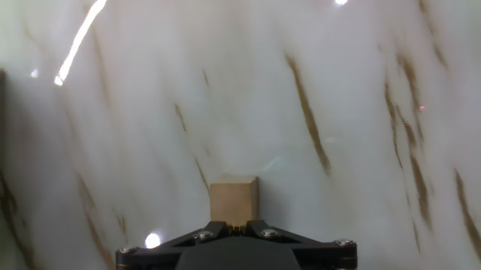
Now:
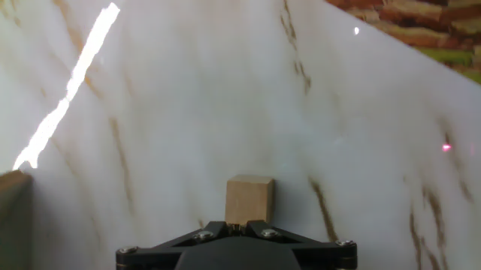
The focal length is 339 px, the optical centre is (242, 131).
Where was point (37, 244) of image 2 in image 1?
[14, 153]
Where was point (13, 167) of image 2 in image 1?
out of view
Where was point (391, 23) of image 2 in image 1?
out of view
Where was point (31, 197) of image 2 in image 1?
[8, 105]
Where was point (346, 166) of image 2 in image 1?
[325, 54]
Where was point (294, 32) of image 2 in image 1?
out of view
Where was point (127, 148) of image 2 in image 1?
[105, 49]
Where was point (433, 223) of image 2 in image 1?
[410, 105]
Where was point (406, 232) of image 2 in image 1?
[384, 117]
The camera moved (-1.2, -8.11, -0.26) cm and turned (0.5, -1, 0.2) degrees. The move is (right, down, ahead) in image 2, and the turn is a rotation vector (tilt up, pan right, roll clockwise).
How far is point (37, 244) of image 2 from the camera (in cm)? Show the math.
In image 1: (14, 153)
Lens distortion: small
Corrected for the turn = (14, 153) rotated by (-0.5, 1, -0.2) degrees = (22, 156)
Disparity in y = 156 − 244 = -88 px
Pixels from centre = 156 − 131 = 25 px
Depth = (focal length × move down − pixels from centre × move ahead) / disparity = (339 × (-8.11) − 25 × (-0.26)) / (-88) = (-2749.29 − (-6.5)) / (-88) = -2742.79 / (-88) = 31.2 cm
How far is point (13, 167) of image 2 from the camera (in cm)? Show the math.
In image 1: out of view, so can't triangulate
Estimated depth ≈ 31.7 cm
